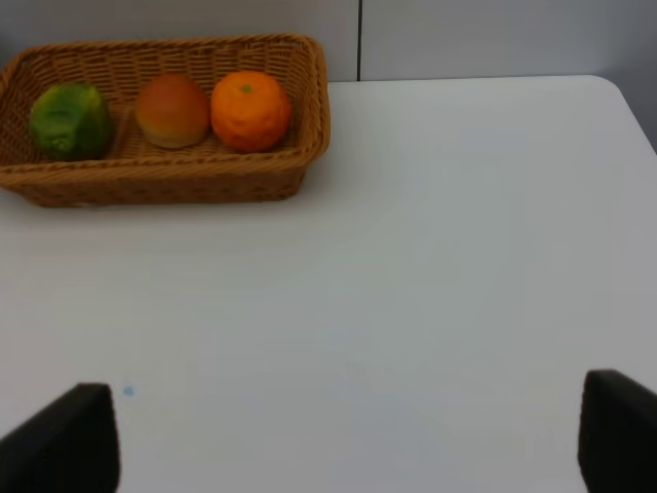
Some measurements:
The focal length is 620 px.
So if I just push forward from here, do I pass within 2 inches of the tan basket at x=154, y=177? no
